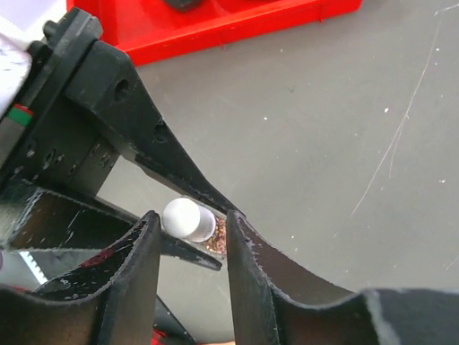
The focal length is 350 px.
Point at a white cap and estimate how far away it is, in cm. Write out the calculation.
Pixel: (187, 220)
Edge pixels: (164, 209), (212, 233)
Span in the image = √((212 − 164)² + (233 − 209)²) = 54 px
Physical span ≈ 2.2 cm
Depth = focal length × physical span ÷ span in the image = 350 × 2.2 ÷ 54 = 14.3 cm
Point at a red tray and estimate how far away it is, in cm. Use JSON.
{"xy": [142, 26], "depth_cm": 58.1}
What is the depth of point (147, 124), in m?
0.14
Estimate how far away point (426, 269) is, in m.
0.42
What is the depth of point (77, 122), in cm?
12.8
